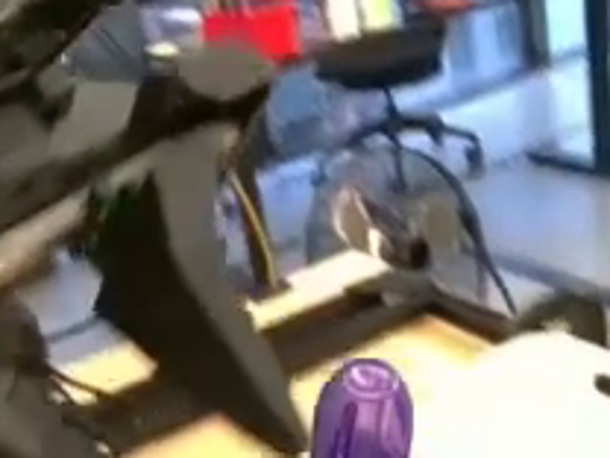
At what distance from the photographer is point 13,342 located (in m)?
0.21

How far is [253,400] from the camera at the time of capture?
22.2 cm

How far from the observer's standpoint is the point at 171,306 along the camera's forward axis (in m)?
0.23

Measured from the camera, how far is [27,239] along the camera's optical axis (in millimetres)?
221

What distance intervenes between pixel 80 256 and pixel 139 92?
0.04 m

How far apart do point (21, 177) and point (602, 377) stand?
1.445 ft

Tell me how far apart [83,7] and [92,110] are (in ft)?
0.16

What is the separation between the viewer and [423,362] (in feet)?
2.47

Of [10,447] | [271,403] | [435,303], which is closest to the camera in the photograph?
[10,447]

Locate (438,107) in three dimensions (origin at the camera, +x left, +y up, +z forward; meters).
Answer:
(-0.627, 0.564, 4.651)

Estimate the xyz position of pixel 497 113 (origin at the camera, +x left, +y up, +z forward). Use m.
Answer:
(-0.891, 0.527, 4.585)

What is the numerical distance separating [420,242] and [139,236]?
7.105ft

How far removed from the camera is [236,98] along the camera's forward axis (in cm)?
24.8

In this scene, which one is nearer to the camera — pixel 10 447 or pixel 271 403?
pixel 10 447

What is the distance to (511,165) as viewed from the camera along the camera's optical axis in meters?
4.00

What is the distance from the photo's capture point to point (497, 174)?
3.92 meters

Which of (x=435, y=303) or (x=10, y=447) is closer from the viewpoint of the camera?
(x=10, y=447)

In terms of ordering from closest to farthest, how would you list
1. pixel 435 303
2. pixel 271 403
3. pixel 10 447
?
pixel 10 447
pixel 271 403
pixel 435 303

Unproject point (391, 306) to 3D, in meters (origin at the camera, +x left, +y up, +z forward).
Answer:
(-0.074, -0.069, 0.827)

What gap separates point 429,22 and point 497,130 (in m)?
1.68

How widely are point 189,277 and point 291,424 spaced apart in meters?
0.04

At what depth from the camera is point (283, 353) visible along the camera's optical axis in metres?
0.79
